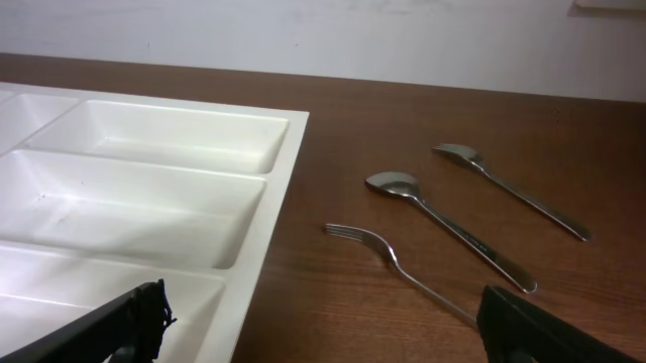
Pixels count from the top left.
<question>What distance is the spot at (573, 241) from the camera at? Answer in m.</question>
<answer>0.314</answer>
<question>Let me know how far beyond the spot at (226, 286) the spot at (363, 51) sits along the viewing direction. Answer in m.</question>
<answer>0.352</answer>
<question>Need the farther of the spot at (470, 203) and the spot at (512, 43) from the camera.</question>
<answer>spot at (512, 43)</answer>
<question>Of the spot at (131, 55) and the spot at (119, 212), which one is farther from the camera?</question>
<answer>spot at (131, 55)</answer>
